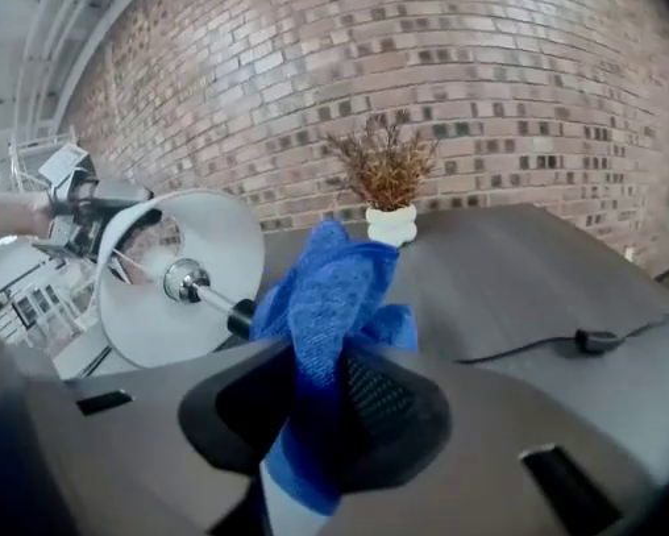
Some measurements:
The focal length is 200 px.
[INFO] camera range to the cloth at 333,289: 108 mm
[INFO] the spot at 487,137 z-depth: 476 mm
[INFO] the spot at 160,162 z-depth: 701 mm
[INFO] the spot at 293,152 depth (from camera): 611 mm
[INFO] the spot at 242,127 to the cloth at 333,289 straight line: 787 mm
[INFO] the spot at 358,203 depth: 678 mm
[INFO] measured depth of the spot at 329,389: 101 mm
